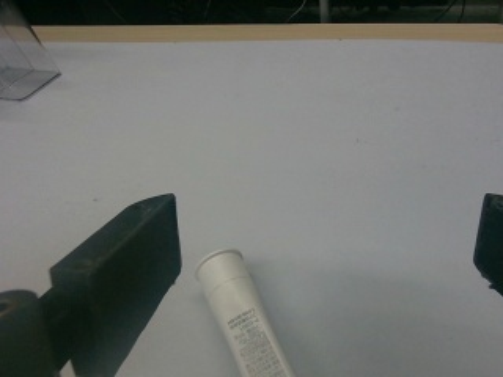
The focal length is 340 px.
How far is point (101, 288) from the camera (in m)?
0.062
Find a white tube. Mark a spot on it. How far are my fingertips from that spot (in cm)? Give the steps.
Where the fingertips would meet: pixel (322, 207), depth ≈ 11.2 cm
White tube: pixel (222, 275), depth ≈ 16.4 cm
Ahead = object depth − fingertip depth = 16.4 − 11.2 = 5.2 cm
Right of the fingertips ≈ -4.4 cm
Down from the fingertips ≈ 3.6 cm
Distance = √(ahead² + right² + down²) = √(5.2² + (-4.4)² + 3.6²) = 7.7 cm
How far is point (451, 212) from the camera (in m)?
0.207
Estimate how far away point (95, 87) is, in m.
0.358
